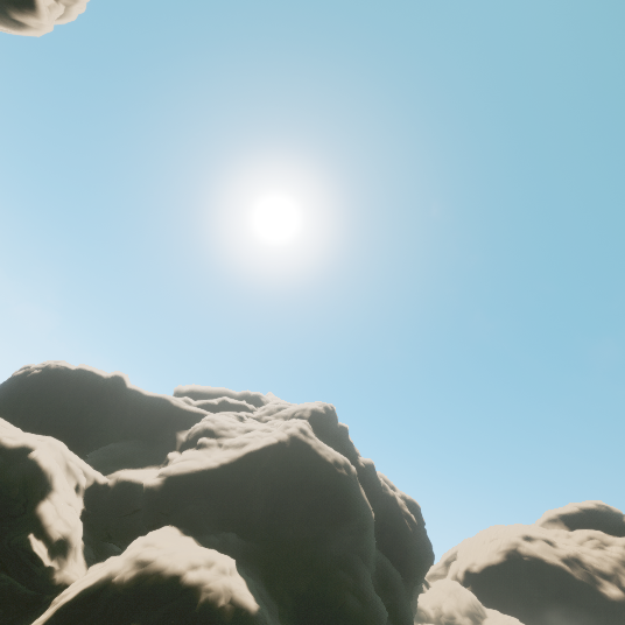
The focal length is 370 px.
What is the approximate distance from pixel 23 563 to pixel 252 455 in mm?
20396

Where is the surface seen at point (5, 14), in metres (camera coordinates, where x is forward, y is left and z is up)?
(20.96, 18.69, 18.14)

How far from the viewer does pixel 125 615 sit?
19850 mm

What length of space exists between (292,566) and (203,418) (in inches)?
895

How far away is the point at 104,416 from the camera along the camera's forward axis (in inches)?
1833

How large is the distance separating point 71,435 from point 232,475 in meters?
22.2

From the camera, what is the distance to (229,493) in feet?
115

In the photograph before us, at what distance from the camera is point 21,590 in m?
21.4

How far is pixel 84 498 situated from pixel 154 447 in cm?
1261

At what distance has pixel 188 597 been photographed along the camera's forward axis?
2109cm

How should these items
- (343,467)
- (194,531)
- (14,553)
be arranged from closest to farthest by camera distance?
(14,553) → (194,531) → (343,467)

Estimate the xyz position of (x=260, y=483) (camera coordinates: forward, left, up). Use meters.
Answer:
(37.33, 5.22, -16.60)

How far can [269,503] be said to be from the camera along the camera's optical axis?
3580cm

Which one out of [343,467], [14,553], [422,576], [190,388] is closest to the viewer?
[14,553]

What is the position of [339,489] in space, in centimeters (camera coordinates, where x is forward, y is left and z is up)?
(3979, -269, -1812)

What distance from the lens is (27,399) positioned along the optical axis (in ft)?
146

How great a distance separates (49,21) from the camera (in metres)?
22.2

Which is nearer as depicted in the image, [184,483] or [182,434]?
[184,483]

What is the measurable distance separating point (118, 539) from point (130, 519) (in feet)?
4.83

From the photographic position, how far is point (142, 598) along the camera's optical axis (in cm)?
2071

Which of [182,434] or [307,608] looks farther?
[182,434]

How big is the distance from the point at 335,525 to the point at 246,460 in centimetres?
1044
